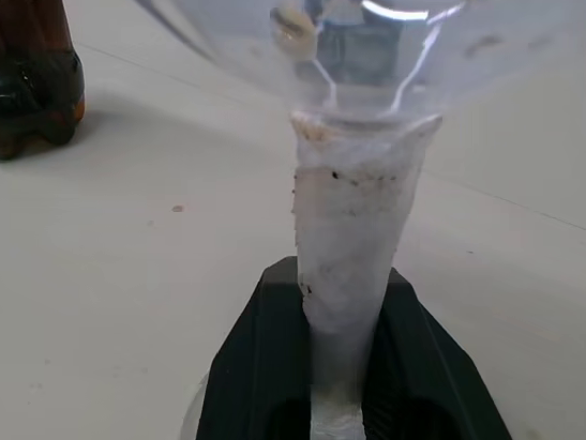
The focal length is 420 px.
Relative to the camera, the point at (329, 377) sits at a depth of 7.2 centimeters.
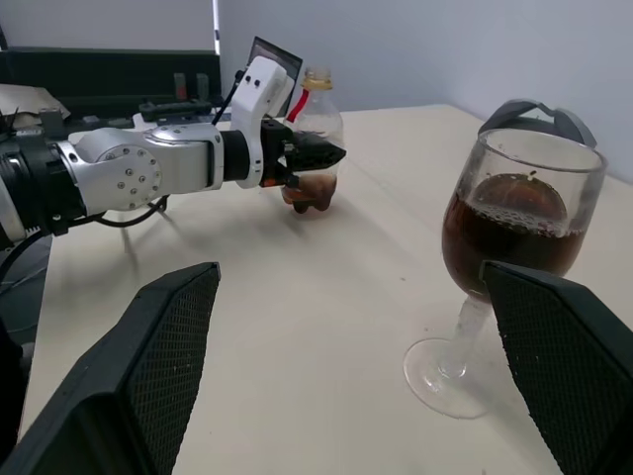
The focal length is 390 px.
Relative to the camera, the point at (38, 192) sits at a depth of 29.1 centimeters.
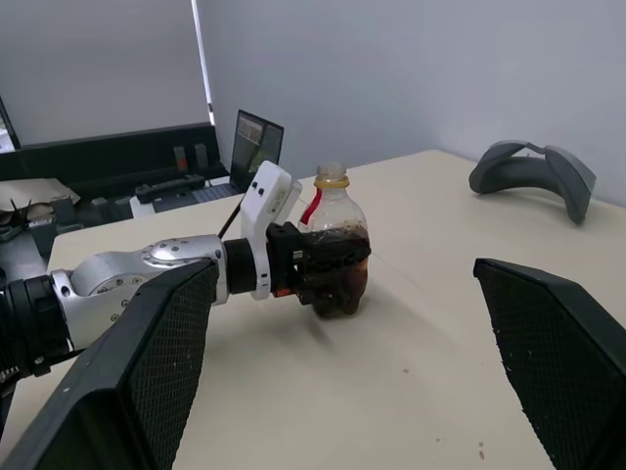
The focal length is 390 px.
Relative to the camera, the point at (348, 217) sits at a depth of 37.0 centimeters.
